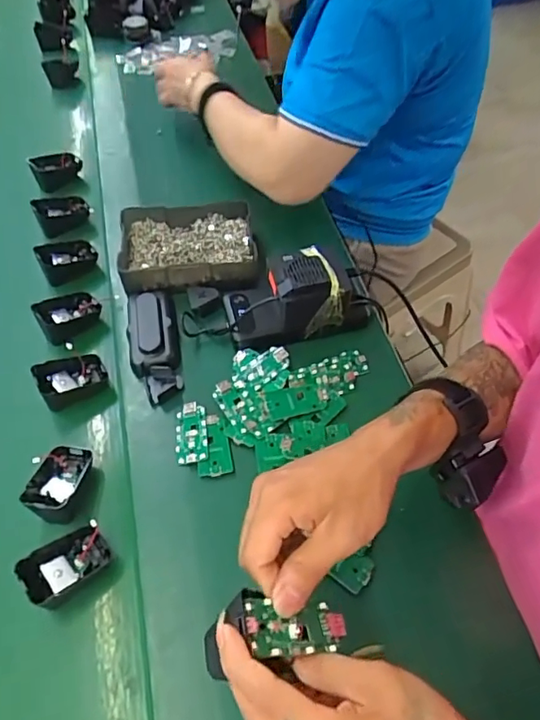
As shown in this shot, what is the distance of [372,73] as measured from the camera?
0.603 m

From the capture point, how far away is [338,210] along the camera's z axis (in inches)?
30.66

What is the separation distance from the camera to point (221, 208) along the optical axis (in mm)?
701

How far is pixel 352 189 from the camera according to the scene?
29.93 inches

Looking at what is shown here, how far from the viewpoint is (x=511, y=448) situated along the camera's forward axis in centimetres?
42.2

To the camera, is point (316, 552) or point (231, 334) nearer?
point (316, 552)

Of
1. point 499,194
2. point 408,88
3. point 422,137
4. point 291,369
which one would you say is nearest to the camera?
point 291,369

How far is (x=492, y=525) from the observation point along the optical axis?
1.407ft

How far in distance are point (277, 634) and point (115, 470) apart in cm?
28.1

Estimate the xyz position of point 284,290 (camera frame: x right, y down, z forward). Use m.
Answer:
(0.015, -0.072, 0.555)

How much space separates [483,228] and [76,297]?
1.764 metres

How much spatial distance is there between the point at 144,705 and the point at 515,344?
404 mm

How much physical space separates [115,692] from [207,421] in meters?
0.237

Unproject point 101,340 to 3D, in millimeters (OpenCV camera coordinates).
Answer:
(-201, -23, 643)

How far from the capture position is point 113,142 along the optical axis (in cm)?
81.1

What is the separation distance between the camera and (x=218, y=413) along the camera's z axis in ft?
1.784

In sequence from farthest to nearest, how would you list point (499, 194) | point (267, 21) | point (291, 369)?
point (499, 194)
point (267, 21)
point (291, 369)

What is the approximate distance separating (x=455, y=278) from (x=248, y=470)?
708mm

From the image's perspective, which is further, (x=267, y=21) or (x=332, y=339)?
(x=267, y=21)

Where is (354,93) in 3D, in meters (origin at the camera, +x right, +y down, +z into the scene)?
(0.096, -0.303, 0.613)

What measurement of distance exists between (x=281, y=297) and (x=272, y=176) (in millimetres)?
197

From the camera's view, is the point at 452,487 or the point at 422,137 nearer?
the point at 452,487

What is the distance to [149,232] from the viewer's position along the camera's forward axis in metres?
0.687
